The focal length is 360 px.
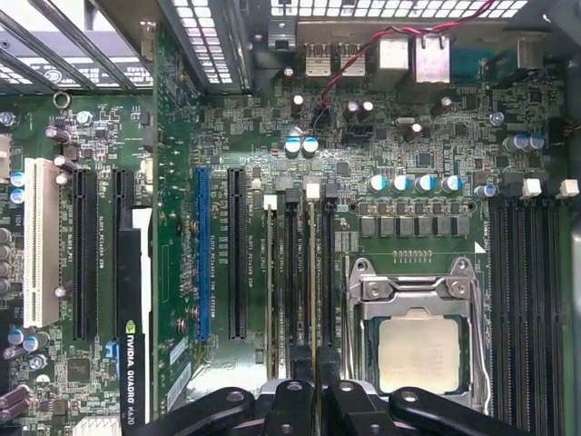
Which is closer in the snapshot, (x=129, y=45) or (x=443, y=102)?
(x=129, y=45)

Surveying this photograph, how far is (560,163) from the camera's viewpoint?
0.201 meters

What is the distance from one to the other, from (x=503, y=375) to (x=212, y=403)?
0.564ft

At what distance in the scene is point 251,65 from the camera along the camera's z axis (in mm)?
182

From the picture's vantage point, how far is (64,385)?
0.192 metres

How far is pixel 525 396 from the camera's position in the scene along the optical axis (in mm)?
195

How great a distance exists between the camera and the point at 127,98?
0.646 feet

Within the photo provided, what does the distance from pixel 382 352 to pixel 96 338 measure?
154 millimetres

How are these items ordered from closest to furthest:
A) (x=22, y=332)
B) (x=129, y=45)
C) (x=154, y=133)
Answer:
(x=154, y=133) < (x=129, y=45) < (x=22, y=332)

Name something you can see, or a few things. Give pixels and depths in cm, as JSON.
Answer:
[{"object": "cpu socket", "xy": [419, 341], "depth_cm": 18.9}]

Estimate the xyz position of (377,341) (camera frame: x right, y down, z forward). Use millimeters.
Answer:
(47, 63, 191)

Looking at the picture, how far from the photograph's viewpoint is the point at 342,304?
0.195 metres

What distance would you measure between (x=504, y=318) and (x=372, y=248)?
8.1cm

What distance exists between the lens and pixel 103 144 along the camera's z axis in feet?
0.642

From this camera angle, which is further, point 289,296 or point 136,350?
point 289,296

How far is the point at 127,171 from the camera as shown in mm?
187

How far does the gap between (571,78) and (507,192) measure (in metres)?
0.077

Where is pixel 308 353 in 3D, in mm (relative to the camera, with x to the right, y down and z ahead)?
(8, 53, 146)
